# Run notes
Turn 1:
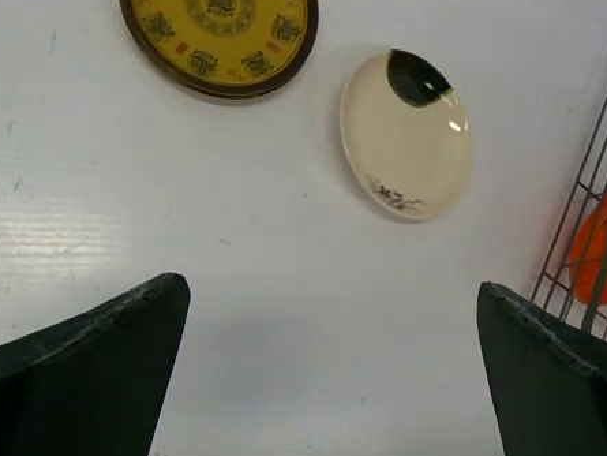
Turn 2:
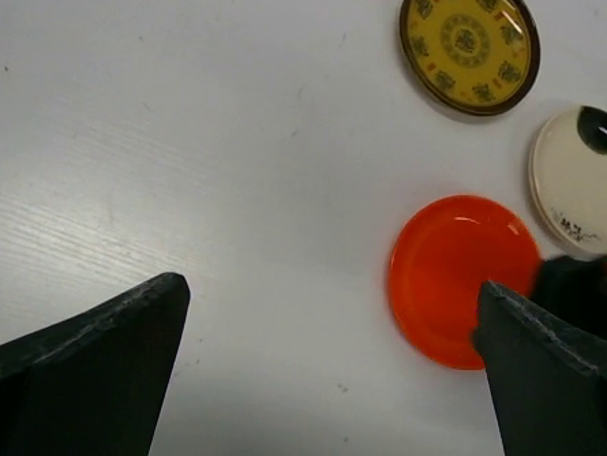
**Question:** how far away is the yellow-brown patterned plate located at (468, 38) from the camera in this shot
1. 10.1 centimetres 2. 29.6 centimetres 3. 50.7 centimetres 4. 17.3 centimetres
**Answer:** 3. 50.7 centimetres

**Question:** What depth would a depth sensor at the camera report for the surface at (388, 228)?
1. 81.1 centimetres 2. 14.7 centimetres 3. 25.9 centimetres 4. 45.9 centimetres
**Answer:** 4. 45.9 centimetres

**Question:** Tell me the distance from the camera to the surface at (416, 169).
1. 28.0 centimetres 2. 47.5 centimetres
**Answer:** 2. 47.5 centimetres

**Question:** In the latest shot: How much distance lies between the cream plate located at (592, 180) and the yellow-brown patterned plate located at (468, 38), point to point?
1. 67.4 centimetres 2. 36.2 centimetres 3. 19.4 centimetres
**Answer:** 3. 19.4 centimetres

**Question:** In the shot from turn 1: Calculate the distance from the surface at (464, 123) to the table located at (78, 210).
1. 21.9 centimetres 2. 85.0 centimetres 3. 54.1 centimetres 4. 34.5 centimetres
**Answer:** 4. 34.5 centimetres

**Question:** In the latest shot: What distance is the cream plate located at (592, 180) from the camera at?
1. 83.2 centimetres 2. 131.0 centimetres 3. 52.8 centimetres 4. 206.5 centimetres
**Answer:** 3. 52.8 centimetres

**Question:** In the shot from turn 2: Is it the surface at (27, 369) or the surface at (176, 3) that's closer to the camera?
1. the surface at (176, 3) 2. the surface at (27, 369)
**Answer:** 2. the surface at (27, 369)

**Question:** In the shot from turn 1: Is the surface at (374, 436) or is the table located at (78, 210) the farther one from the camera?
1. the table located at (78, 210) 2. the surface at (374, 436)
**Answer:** 2. the surface at (374, 436)

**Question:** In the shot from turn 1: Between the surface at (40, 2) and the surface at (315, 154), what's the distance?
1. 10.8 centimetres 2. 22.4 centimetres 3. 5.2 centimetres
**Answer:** 2. 22.4 centimetres

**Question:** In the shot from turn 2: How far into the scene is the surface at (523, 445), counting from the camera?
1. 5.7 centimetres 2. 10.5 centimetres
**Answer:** 2. 10.5 centimetres

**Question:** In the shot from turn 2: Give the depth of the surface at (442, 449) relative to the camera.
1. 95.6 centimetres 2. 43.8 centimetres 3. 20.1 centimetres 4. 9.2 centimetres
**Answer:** 2. 43.8 centimetres

